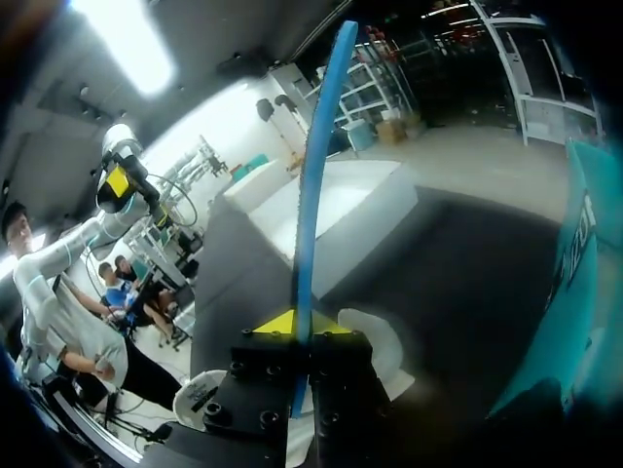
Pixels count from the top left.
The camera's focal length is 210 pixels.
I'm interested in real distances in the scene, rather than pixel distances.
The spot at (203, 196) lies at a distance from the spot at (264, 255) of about 385 centimetres.
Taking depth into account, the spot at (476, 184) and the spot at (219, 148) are 439 centimetres apart.
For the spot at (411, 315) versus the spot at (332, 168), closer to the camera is the spot at (411, 315).
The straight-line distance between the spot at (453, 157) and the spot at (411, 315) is 232 centimetres.
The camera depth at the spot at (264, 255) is 59 centimetres.
